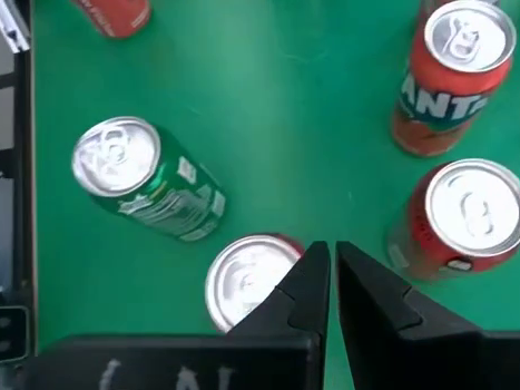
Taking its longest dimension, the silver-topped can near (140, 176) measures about 122mm.
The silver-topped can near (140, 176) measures 57mm across.
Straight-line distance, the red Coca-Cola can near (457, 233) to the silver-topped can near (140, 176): 182mm.
